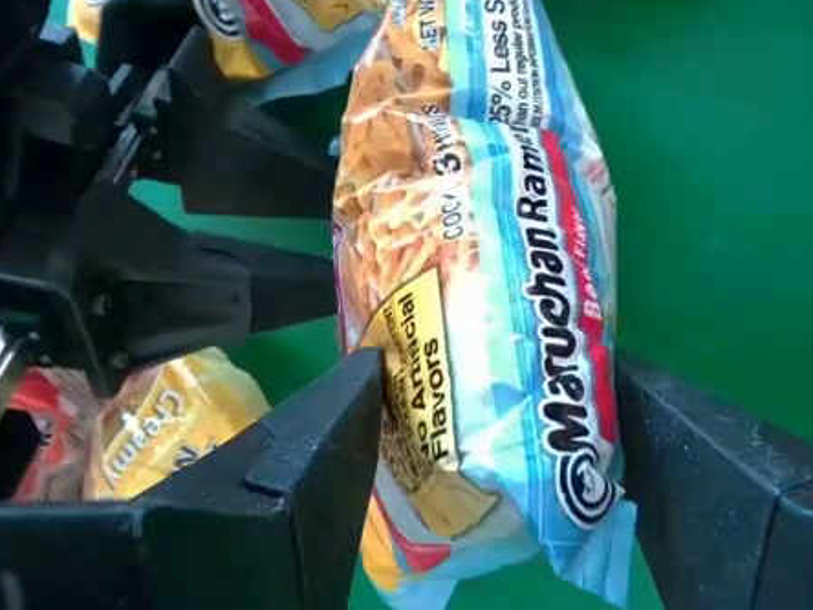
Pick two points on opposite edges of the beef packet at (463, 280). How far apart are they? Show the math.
Real size ≈ 5.0 cm
Endpoints: (339, 289), (615, 271)
Size in pixels = √((615 - 339)² + (289 - 271)²) = 277 px
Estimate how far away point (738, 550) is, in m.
0.07
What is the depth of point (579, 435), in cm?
8.2
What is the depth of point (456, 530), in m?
0.09
